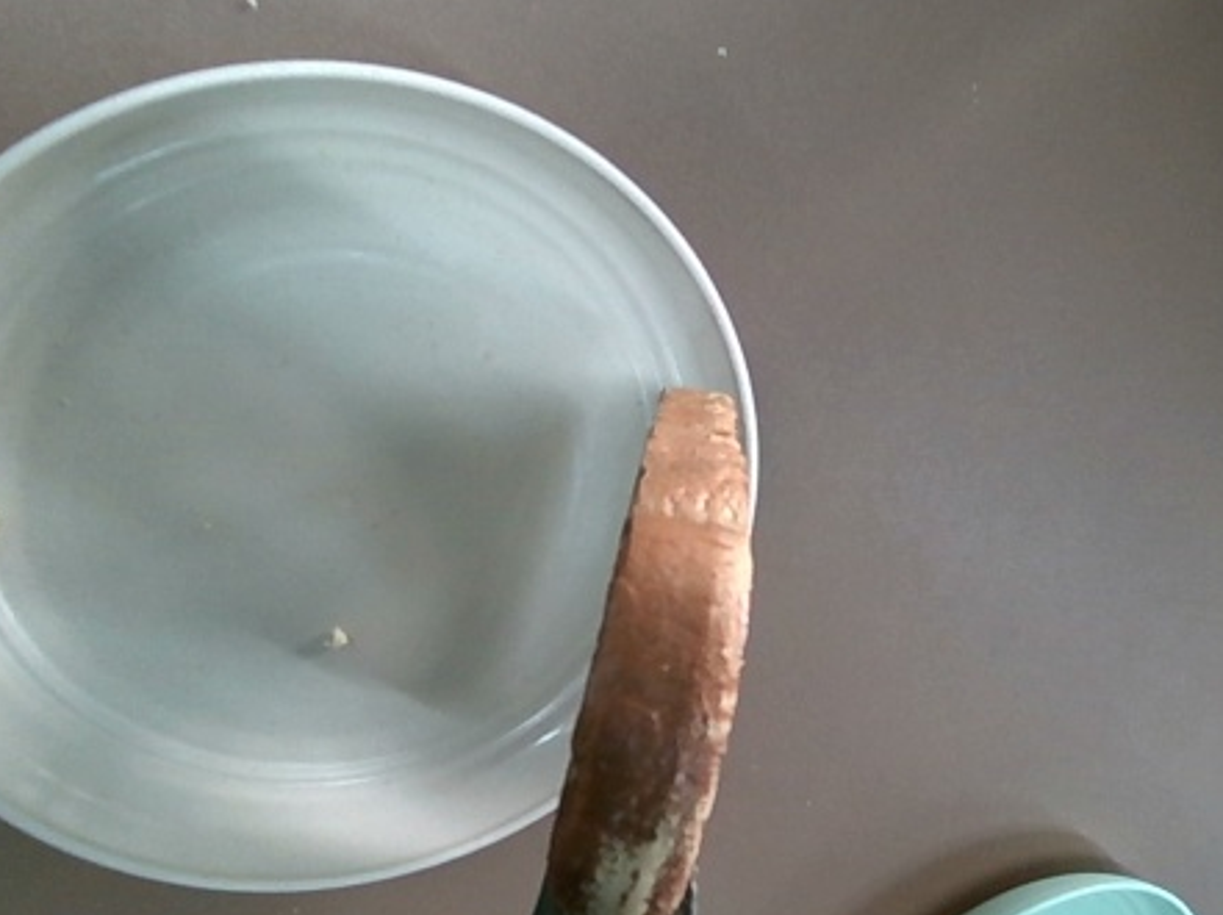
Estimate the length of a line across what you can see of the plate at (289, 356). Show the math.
Actual size ≈ 18.2 cm
Opposite edges: (42, 837), (476, 92)
Apparent size = √((476 − 42)² + (837 − 92)²) = 862 px
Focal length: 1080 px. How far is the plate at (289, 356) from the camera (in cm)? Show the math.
Depth = focal length × actual size / apparent size = 1080 × 18.2 / 862 = 22.8 cm
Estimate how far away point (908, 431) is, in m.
0.32
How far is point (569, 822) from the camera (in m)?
0.13
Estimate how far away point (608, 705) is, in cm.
12.2
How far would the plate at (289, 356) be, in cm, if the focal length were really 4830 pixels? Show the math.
Depth = focal length × actual size / apparent size = 4830 × 18.2 / 862 = 102.0 cm
